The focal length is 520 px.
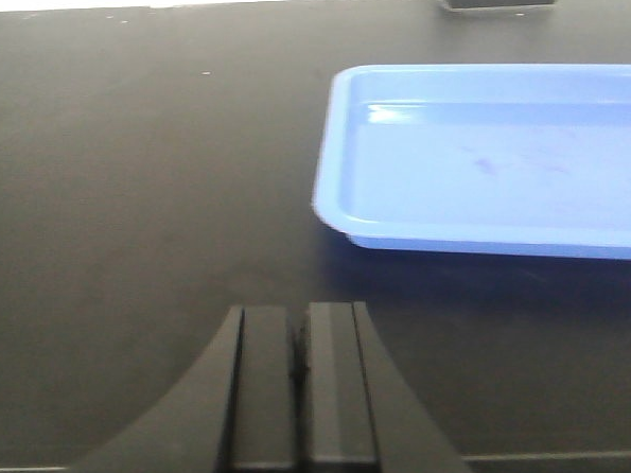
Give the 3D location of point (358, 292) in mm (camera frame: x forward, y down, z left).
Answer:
(310, 33, -25)

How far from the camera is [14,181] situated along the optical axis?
0.412 metres

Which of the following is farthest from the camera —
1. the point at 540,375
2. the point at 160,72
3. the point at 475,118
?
the point at 160,72

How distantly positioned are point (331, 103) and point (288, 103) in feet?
0.271

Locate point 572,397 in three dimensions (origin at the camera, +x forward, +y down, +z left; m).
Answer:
(0.257, 0.075, -0.121)

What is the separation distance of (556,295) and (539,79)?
0.256 meters

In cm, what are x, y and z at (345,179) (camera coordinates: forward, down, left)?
(38.9, -4.2, -2.2)

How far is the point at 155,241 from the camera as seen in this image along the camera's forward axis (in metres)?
0.351

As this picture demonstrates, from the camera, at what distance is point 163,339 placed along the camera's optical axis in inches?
11.29

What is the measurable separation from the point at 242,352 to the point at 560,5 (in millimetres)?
794

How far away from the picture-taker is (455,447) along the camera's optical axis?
0.240 m

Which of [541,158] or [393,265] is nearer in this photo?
[393,265]

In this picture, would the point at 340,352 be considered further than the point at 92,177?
No

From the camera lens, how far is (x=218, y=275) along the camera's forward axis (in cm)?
32.4

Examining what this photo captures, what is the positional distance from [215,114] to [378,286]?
270 mm

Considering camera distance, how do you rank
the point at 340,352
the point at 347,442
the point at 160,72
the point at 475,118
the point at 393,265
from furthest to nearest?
the point at 160,72
the point at 475,118
the point at 393,265
the point at 340,352
the point at 347,442

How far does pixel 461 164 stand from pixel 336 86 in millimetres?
134

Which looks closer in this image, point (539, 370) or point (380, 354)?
point (380, 354)

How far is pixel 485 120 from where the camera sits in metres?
0.463

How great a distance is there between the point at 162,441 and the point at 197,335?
0.224 meters

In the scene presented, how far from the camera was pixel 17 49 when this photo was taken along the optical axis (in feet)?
2.139

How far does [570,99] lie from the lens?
0.484m

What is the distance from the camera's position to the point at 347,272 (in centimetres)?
32.3
